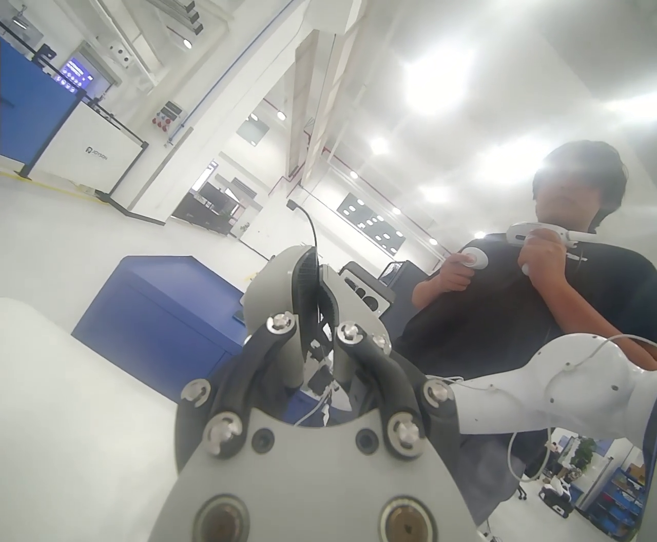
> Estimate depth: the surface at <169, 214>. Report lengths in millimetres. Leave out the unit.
4681
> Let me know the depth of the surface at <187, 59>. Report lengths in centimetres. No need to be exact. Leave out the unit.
367
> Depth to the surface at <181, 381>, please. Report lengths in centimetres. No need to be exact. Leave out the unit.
56
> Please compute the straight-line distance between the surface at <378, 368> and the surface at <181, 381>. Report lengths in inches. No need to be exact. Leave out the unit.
25
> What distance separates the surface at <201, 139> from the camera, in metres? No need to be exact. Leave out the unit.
4.11
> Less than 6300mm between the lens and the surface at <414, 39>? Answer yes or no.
yes
